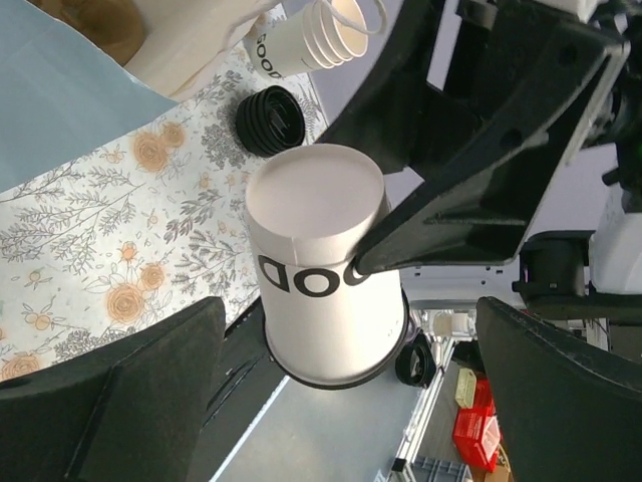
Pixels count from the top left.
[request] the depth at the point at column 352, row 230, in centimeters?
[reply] 17 centimeters
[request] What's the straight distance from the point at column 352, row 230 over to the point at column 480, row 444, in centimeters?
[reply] 366 centimeters
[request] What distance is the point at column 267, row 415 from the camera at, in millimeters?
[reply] 612 millimeters
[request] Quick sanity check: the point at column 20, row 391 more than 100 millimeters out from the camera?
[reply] no
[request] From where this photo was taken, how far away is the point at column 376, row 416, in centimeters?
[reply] 85 centimeters
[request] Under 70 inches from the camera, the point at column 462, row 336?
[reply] yes
